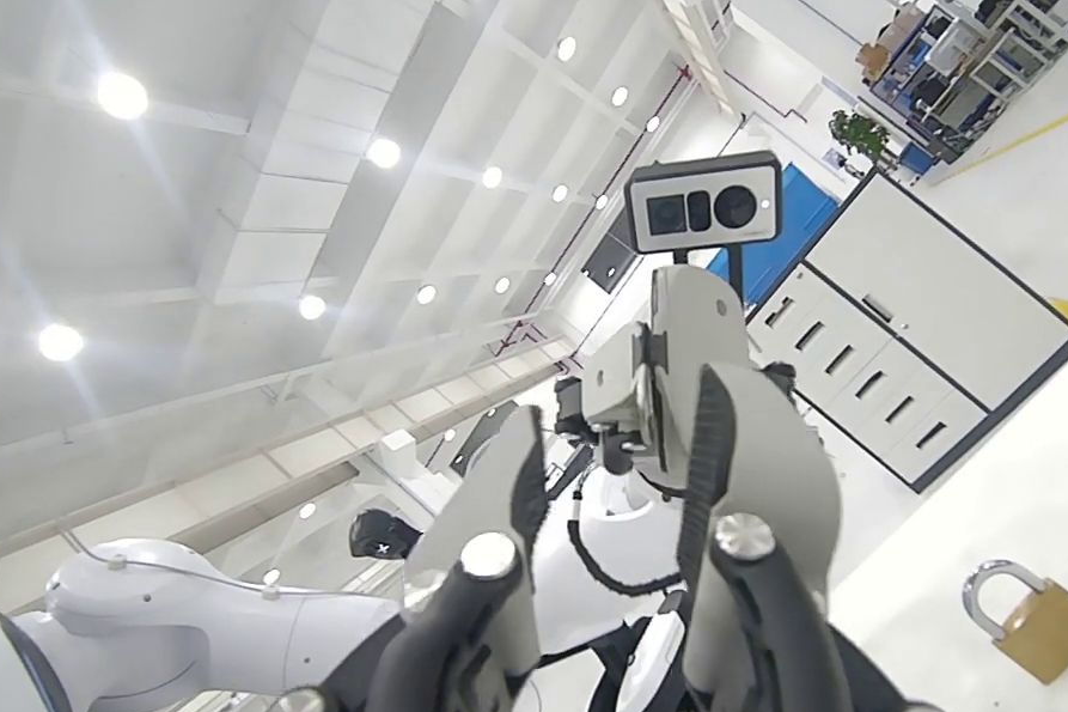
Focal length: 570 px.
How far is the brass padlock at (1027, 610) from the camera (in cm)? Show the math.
Real size ≈ 4.3 cm
Edge pixels: (998, 649), (1051, 579)
Size in the image = √((1051 - 998)² + (649 - 579)²) = 88 px
Distance from the camera = focal length · real size / size in the image = 570 · 4.3 / 88 = 27.9 cm
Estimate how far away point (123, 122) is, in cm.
287.6
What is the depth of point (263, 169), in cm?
343.1
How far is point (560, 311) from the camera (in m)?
6.248
